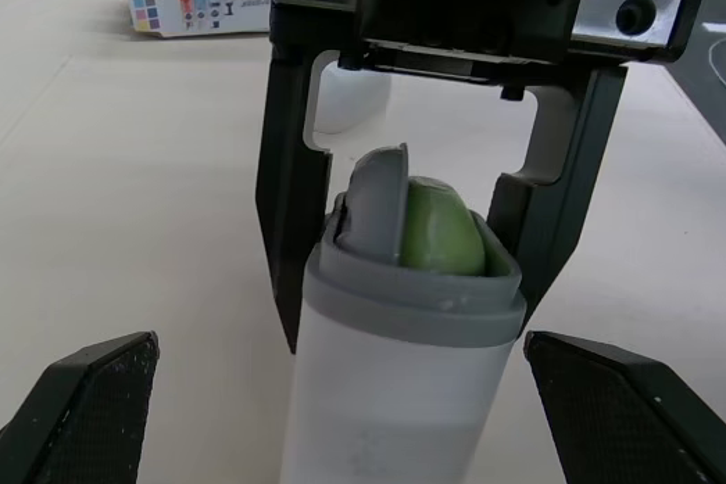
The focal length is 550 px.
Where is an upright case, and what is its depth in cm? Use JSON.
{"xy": [397, 405], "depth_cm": 10.2}
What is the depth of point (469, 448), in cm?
11.3
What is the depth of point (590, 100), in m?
0.107
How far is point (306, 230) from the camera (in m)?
0.122
